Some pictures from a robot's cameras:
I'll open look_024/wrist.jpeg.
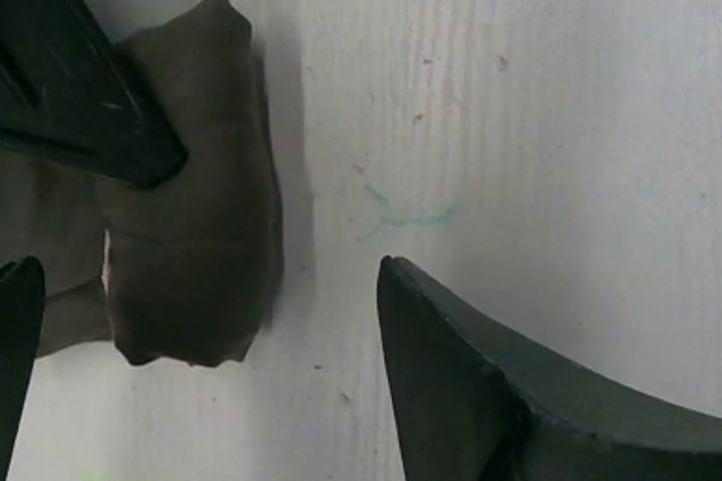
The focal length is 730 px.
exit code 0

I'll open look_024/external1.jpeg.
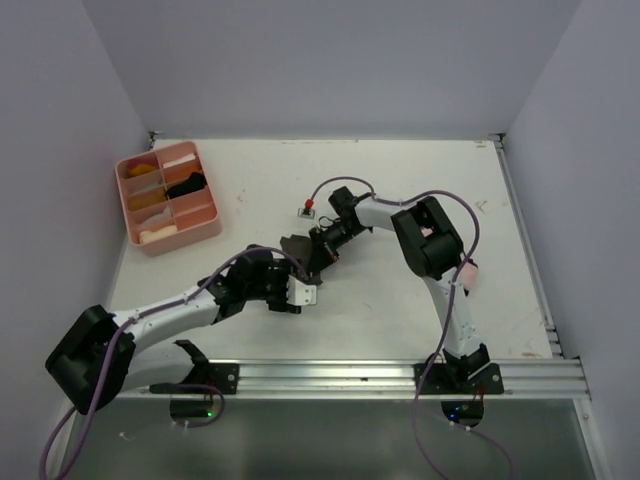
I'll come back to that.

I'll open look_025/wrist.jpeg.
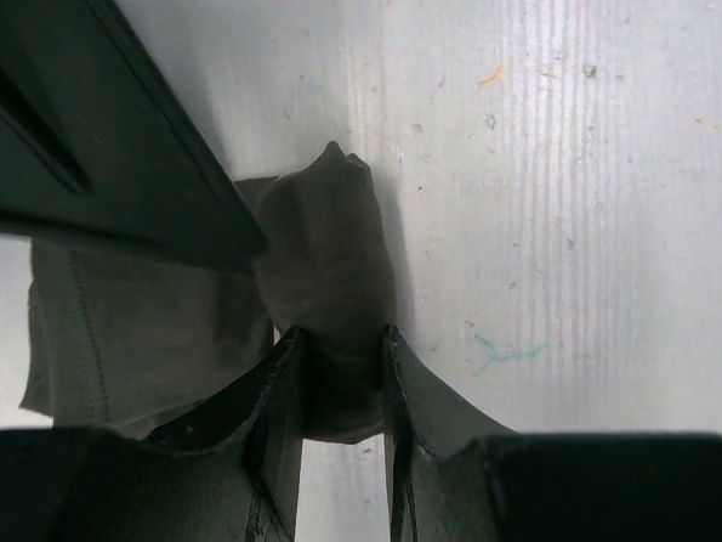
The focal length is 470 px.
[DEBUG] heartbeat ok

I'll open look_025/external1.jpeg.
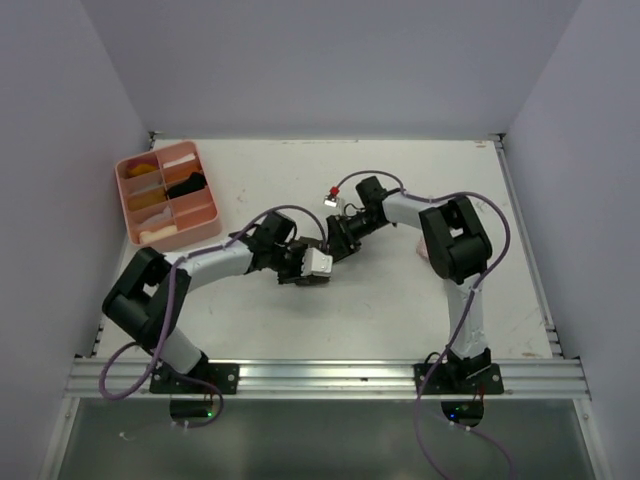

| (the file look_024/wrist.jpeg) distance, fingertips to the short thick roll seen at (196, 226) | 1.1 inches |
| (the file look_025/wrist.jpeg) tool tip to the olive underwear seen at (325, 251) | 1.2 inches |
